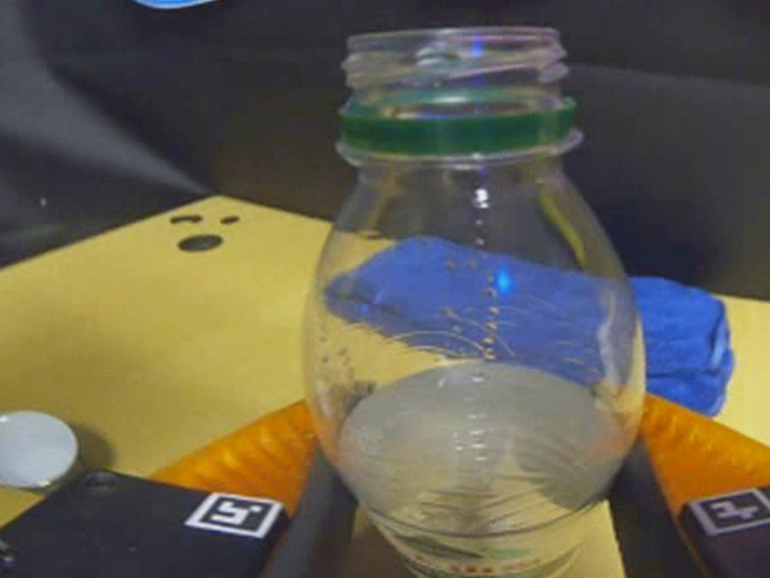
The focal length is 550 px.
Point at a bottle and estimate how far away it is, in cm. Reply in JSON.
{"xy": [471, 320], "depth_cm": 8.7}
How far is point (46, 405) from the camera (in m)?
0.325
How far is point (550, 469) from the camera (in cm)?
9.3
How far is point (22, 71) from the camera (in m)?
0.612
